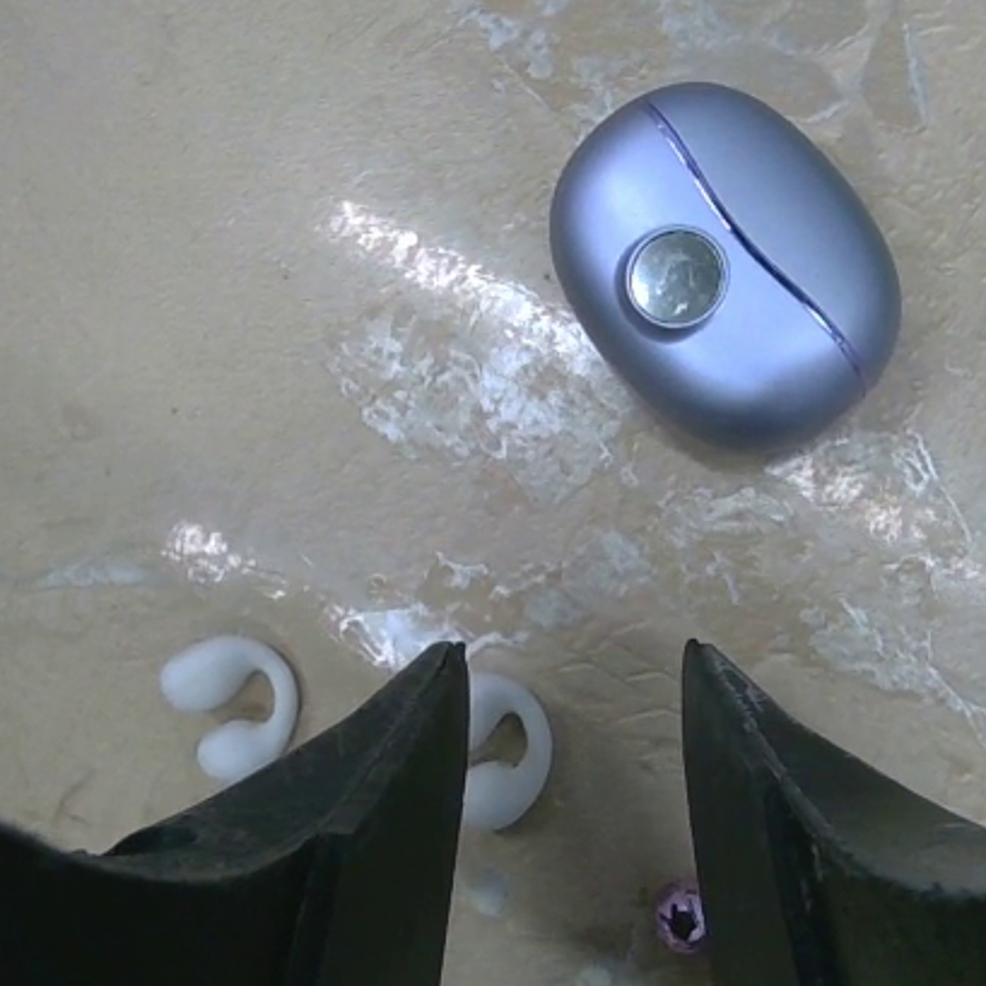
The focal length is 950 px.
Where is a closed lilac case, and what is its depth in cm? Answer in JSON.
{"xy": [726, 268], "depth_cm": 14.6}
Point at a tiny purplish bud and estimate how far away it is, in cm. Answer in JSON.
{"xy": [681, 917], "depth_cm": 16.9}
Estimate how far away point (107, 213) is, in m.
0.195
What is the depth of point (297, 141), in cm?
18.9
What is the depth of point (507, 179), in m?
0.181
